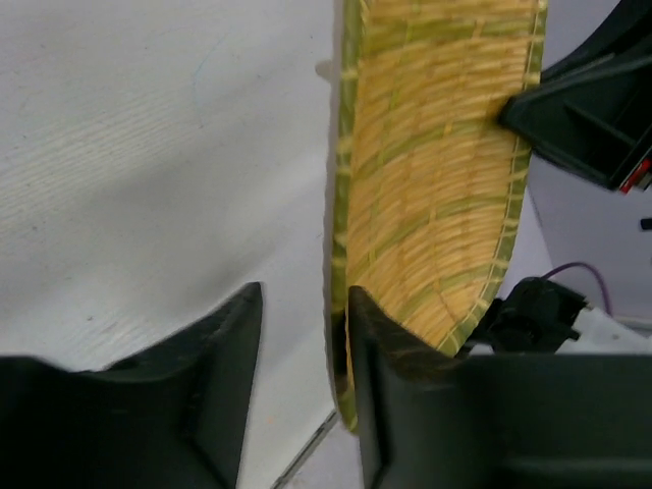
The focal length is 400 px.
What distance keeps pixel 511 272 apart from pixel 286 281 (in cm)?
43.6

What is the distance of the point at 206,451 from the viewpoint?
79 millimetres

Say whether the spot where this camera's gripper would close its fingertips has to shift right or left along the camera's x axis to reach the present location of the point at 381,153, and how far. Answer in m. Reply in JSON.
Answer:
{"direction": "right", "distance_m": 0.031}

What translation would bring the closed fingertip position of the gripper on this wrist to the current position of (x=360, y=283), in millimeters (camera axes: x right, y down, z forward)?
(23, -2, 23)

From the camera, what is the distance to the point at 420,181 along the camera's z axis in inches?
7.56

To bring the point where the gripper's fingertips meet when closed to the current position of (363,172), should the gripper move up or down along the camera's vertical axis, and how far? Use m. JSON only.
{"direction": "up", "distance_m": 0.046}

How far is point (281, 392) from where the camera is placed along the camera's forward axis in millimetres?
376

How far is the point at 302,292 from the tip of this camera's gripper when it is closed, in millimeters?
244

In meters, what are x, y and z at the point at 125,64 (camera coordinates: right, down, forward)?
(-0.141, -0.135, 0.290)

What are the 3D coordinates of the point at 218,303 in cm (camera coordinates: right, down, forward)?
(-8.4, 4.6, 33.8)

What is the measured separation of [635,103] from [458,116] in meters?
0.102

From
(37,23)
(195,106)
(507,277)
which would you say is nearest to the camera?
(37,23)

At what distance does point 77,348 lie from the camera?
0.272 m

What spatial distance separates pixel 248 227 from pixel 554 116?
24.3cm

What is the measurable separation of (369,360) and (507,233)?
0.188 meters

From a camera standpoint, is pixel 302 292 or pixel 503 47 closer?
pixel 503 47

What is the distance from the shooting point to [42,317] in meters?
0.259

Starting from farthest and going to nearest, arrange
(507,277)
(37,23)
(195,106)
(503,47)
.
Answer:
1. (507,277)
2. (195,106)
3. (37,23)
4. (503,47)

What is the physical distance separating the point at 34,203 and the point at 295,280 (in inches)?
8.56

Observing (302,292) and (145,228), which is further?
(302,292)

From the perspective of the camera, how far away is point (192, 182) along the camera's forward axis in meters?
0.322

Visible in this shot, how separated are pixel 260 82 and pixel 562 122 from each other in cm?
25.3

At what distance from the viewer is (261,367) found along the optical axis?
0.362 meters

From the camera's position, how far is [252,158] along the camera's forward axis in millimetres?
357

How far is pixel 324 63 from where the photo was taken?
40.9 cm

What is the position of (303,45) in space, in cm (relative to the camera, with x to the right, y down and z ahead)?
(-1.5, -20.0, 39.3)
